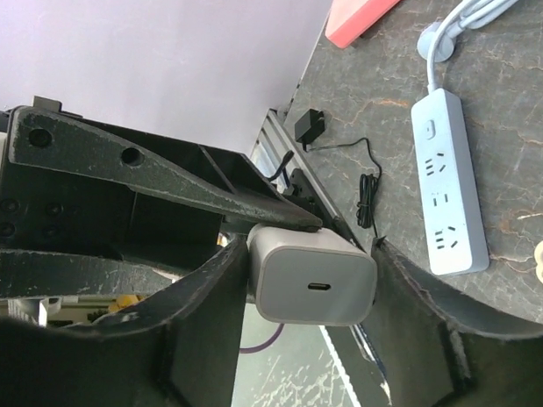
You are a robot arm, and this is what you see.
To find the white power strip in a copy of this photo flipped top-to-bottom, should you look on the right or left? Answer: Right.
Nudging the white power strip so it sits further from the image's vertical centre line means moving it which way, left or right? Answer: Right.
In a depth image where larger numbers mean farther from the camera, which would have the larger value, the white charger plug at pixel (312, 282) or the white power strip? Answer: The white power strip.
